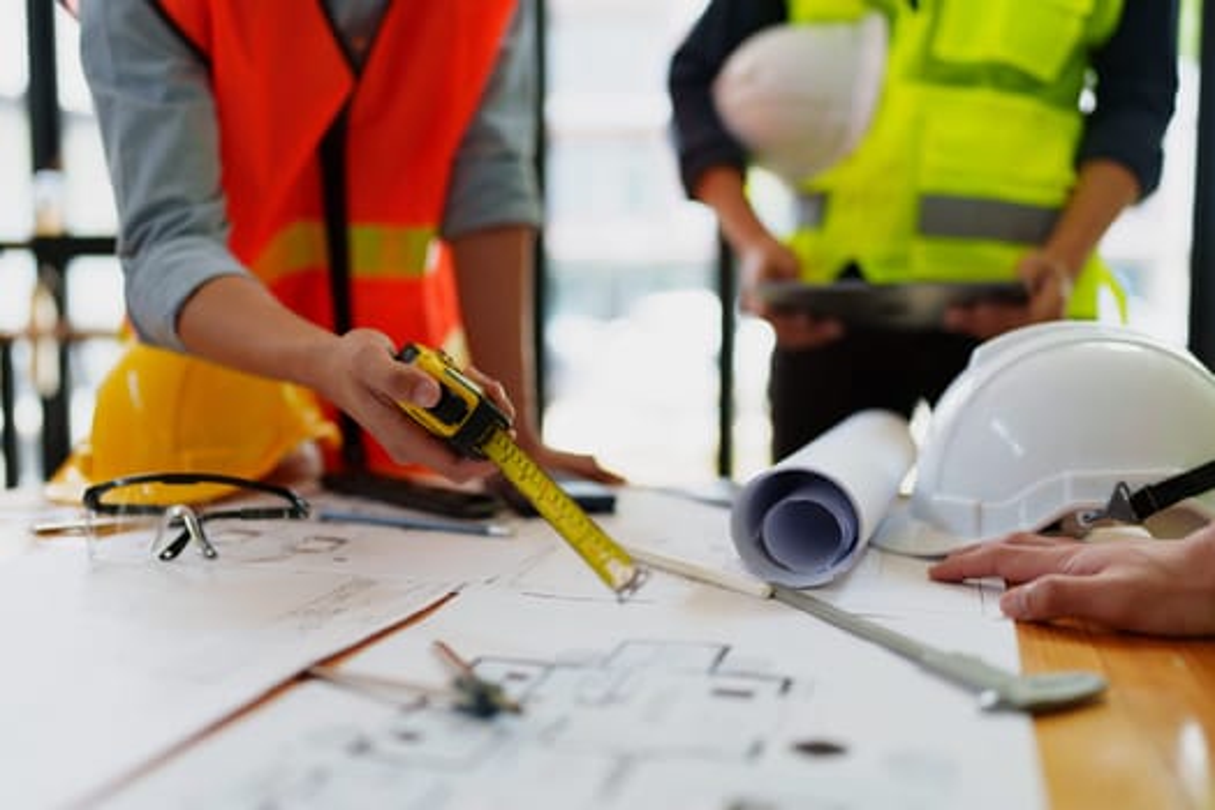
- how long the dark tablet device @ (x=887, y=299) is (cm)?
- Best guess, 23.6 centimeters.
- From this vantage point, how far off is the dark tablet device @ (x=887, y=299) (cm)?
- About 162.1 centimeters from the camera.
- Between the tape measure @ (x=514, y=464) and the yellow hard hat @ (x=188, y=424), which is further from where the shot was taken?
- It's the yellow hard hat.
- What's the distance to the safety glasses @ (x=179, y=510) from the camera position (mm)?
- The depth is 1349 millimeters.
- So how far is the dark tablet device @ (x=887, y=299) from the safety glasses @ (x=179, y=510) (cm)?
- Estimated: 65.4 centimeters.
